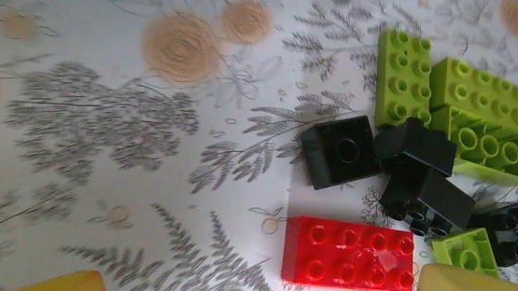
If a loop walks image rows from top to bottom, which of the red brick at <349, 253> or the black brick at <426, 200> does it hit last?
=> the red brick
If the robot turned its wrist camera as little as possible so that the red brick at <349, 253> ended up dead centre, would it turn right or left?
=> right
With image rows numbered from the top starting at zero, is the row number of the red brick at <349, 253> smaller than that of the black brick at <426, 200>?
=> no
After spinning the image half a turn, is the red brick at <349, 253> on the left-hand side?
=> yes
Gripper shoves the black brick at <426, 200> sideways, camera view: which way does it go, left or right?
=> right
